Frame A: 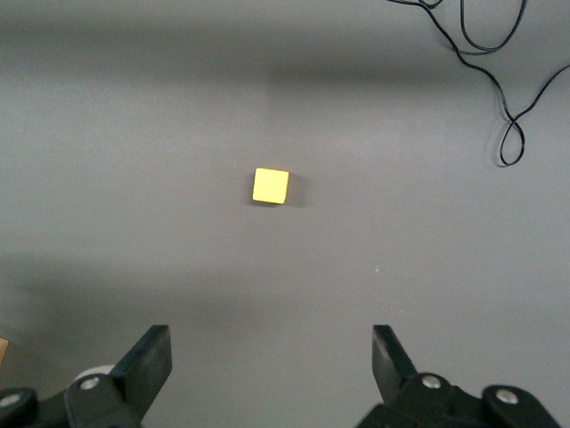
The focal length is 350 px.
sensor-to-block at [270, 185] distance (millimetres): 544
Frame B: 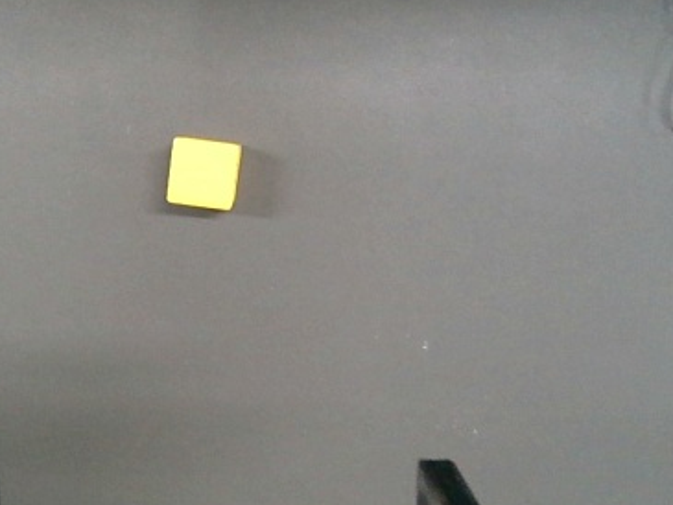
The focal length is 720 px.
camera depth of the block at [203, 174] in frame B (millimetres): 535
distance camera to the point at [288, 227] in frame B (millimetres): 592
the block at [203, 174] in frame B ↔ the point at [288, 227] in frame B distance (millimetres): 92
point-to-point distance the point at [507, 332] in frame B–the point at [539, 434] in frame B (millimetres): 93
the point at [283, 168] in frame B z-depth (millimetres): 585
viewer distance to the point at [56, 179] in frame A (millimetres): 604
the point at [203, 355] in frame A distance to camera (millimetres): 627
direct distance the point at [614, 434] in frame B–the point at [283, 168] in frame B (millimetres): 360
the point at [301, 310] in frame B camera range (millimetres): 603
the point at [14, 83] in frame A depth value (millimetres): 589
